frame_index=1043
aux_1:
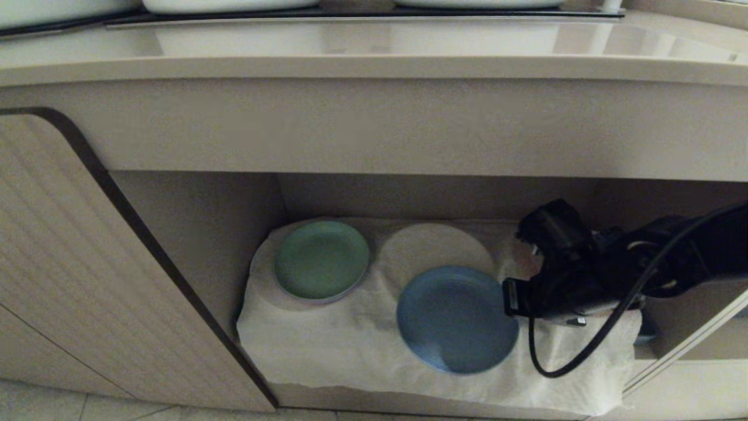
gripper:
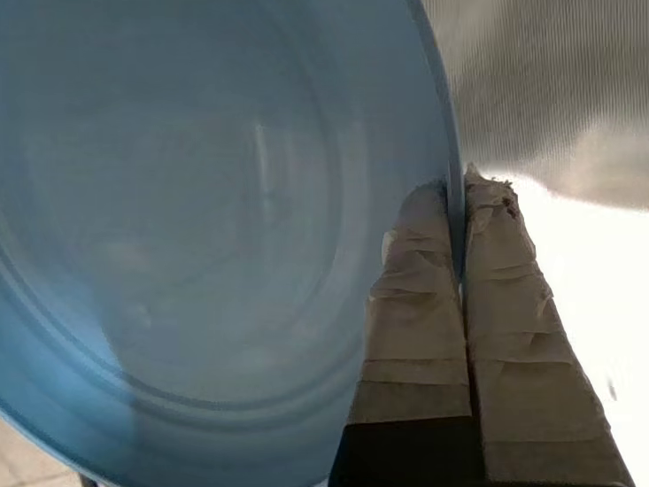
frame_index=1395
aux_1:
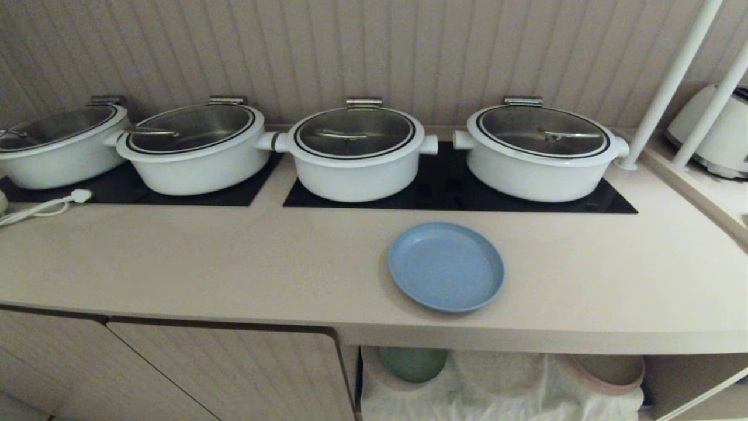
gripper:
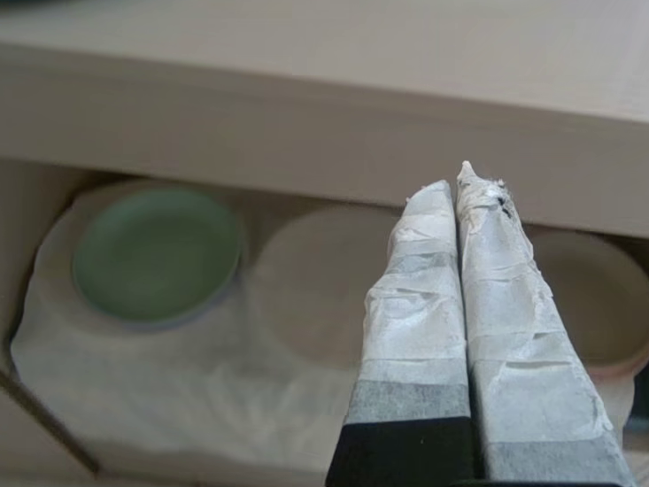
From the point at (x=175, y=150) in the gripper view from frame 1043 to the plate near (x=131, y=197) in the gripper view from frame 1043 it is 2.5 cm.
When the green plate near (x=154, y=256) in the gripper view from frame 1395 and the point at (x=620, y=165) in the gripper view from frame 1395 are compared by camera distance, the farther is the green plate near (x=154, y=256) in the gripper view from frame 1395.
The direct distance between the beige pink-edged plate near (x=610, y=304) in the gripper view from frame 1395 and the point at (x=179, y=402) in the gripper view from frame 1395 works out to 54.6 cm.
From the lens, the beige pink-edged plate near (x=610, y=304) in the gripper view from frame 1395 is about 68.7 cm away.
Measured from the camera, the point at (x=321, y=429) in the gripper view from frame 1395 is 70.4 cm away.
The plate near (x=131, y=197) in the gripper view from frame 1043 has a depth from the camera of 19.8 cm.
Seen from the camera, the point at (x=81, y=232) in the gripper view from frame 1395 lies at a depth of 77.9 cm.
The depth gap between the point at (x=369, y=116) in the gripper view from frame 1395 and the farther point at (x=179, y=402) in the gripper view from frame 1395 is 40.4 cm.
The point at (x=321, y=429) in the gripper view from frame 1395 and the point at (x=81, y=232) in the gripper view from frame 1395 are 39.5 cm apart.
